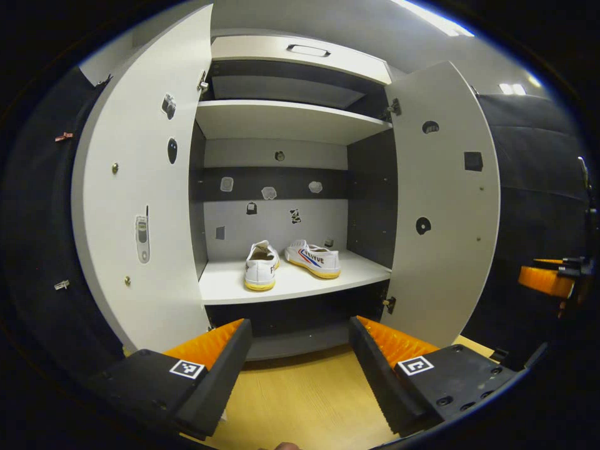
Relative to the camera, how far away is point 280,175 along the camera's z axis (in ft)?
2.022

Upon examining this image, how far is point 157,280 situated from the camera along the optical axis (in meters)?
0.163

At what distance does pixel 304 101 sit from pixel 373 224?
52.3 cm

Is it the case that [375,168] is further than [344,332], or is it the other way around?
[375,168]

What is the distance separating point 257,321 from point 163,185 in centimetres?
48.9

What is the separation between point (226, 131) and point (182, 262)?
0.440 meters

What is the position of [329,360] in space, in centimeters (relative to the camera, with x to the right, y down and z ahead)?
(9.0, 45.5, 46.0)

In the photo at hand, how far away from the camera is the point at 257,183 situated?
59.7cm

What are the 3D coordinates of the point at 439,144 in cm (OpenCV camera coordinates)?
(27.8, -18.4, 29.6)

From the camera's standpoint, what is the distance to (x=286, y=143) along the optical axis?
0.612 meters

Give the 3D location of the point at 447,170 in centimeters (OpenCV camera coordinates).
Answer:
(28.0, -11.7, 28.9)

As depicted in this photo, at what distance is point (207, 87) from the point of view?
0.280 m

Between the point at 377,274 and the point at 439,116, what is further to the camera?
the point at 377,274

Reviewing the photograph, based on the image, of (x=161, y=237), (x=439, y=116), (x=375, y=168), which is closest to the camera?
(x=161, y=237)

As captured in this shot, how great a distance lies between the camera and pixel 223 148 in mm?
552

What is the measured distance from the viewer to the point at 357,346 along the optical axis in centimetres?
11.1

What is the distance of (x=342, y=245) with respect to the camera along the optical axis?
2.325 feet

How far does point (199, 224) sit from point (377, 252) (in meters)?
0.497

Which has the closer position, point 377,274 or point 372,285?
point 377,274

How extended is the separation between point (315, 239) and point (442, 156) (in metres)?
0.492

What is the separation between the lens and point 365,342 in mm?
101

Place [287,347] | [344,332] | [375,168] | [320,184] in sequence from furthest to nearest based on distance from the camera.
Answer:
[320,184]
[375,168]
[344,332]
[287,347]

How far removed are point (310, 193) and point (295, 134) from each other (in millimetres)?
225
